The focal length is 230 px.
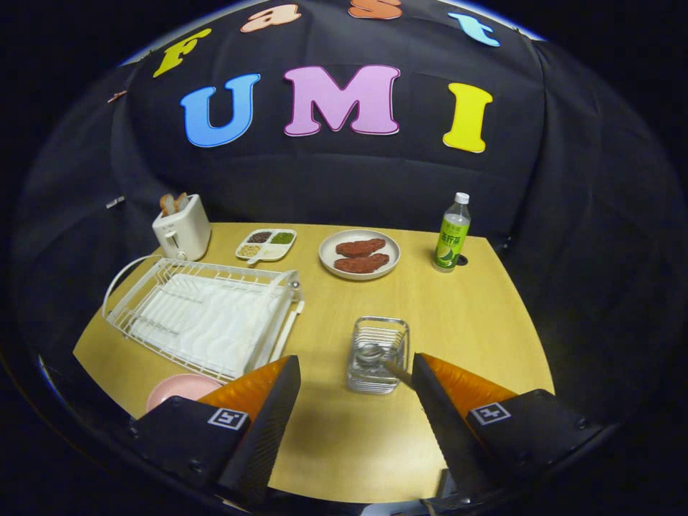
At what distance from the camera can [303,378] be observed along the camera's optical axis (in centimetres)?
31.2

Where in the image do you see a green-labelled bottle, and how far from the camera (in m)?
(452, 233), 0.468 m

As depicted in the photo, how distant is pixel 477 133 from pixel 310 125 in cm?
52.1

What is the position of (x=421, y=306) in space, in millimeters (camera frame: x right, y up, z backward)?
(153, -110, -442)

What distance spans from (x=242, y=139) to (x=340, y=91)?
0.35m

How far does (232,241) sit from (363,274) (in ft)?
1.42

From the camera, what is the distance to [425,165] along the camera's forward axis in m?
0.65

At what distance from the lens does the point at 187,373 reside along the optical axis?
0.905 feet

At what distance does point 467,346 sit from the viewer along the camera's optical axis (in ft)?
1.15

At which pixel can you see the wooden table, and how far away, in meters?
(465, 315), 0.412 meters

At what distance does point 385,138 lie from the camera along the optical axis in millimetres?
606

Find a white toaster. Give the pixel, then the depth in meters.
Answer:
[182,228], 0.518 meters

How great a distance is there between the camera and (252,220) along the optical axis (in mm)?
816

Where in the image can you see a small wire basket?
(379, 355)

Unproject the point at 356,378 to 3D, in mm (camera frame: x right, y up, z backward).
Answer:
(15, -187, -279)

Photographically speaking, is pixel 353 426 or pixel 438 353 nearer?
pixel 353 426

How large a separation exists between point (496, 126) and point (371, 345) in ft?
2.69

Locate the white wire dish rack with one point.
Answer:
(203,315)

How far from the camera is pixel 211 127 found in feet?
1.91

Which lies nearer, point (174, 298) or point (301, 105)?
point (174, 298)

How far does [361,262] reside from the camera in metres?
0.54

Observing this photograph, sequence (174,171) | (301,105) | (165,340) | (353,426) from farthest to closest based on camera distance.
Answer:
(174,171) > (301,105) > (165,340) > (353,426)

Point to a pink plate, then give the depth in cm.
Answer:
(178,389), 25.4 cm
